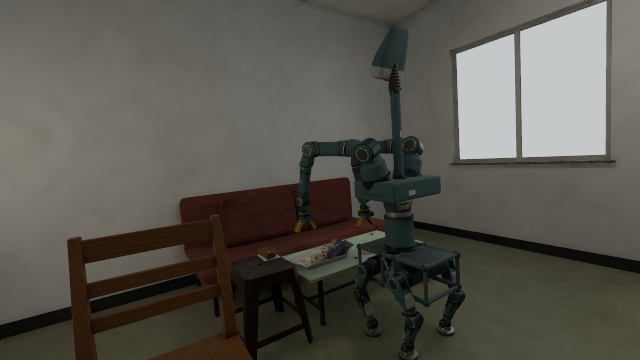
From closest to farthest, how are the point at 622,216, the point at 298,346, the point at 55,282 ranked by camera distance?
1. the point at 298,346
2. the point at 55,282
3. the point at 622,216

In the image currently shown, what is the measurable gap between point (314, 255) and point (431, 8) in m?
3.15

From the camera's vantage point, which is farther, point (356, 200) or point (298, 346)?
point (356, 200)

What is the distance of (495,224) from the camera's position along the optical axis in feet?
9.83

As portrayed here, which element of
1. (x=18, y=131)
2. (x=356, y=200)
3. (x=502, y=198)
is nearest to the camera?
(x=18, y=131)

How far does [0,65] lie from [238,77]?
157.7 centimetres

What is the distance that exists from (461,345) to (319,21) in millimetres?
3211

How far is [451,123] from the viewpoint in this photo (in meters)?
3.28

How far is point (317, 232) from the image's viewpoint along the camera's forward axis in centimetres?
265.4

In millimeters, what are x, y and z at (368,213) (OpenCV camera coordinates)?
(326, 225, 1948)

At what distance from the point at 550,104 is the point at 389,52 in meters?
2.00

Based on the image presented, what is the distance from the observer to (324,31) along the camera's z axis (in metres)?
3.25

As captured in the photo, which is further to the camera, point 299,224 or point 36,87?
point 36,87

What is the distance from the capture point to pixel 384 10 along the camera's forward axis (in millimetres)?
3427

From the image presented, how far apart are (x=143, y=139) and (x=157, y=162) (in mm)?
207

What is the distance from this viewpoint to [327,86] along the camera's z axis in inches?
129.70

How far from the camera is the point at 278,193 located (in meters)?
2.72

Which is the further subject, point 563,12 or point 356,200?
point 356,200

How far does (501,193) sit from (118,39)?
364.8 centimetres

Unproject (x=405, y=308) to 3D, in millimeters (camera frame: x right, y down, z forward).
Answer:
(409, 614, 1385)

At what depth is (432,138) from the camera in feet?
11.49

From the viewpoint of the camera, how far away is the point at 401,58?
1.55 meters

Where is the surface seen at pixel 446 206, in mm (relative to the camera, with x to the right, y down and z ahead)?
(1503, 315, 3443)
